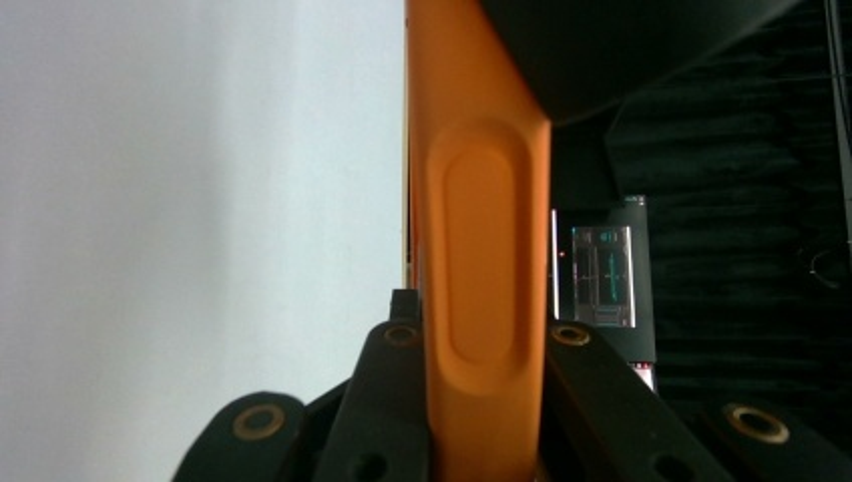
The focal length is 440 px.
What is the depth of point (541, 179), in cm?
4.4
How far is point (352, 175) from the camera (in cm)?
31.5
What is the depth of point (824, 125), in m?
1.924
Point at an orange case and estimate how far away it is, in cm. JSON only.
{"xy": [481, 125], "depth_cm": 4.2}
